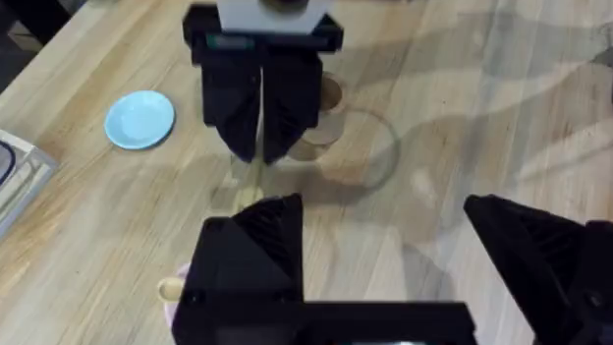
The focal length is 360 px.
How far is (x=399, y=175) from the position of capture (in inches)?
15.41

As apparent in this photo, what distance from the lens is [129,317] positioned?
332 mm

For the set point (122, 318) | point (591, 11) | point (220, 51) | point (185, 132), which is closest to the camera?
point (220, 51)

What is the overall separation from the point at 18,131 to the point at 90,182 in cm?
12.4

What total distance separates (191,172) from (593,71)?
1.653ft

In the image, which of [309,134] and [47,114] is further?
[47,114]

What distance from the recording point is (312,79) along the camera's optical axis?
25.2 centimetres

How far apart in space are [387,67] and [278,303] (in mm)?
405

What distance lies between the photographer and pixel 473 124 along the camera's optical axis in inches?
16.46

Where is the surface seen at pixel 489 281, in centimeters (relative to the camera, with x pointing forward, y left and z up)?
(34.2, -17.5, -10.4)

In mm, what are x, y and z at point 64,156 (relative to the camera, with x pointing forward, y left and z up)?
(406, 276, 18)

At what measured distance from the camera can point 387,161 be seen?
1.308ft

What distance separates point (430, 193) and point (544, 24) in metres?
0.305

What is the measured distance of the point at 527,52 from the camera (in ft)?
1.517

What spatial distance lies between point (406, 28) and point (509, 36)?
0.440 ft

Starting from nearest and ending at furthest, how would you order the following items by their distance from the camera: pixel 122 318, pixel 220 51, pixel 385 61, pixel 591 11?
pixel 220 51, pixel 122 318, pixel 385 61, pixel 591 11

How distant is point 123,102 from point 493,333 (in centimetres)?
46.1

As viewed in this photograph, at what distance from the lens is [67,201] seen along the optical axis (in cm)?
38.2

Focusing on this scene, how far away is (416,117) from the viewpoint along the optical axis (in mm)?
423

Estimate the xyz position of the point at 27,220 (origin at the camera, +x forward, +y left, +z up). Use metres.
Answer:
(0.373, 0.294, -0.051)

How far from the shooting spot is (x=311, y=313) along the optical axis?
0.097 meters

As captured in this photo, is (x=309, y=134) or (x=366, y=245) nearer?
(x=366, y=245)

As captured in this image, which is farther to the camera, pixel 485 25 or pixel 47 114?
pixel 485 25
